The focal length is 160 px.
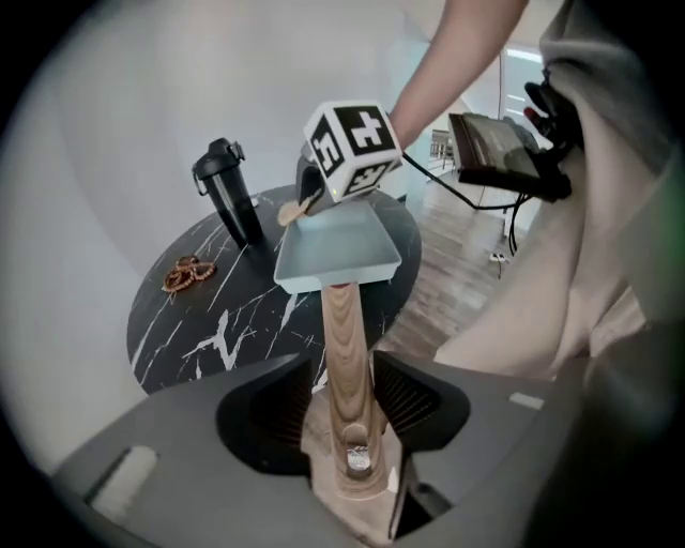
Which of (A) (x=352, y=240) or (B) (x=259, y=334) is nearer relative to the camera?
(B) (x=259, y=334)

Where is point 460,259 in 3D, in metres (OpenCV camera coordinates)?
(1.005, -0.118, 1.198)

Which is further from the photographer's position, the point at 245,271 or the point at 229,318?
the point at 245,271

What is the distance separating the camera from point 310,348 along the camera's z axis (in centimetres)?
16.4

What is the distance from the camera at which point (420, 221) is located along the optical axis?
1648 mm

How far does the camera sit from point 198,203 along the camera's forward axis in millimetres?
611

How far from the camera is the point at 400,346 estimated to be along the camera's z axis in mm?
808

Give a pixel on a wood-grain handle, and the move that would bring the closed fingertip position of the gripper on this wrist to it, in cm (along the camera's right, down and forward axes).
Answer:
(345, 354), offset (-0.6, -0.2, -1.5)

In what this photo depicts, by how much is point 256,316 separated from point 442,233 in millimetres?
1751

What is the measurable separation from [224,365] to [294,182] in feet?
3.425

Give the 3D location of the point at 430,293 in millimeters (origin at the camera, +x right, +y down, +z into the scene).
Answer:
(596, 139, 1011)

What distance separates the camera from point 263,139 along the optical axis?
0.665m

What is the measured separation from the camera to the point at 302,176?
8.90 inches

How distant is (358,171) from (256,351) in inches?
8.50

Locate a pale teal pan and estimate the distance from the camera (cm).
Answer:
[340,252], 26.5 cm

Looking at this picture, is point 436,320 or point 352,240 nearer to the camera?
point 352,240

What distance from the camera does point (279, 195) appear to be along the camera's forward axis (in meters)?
0.551

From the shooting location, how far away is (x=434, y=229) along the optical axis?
1521 mm

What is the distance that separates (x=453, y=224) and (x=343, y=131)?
6.457 feet
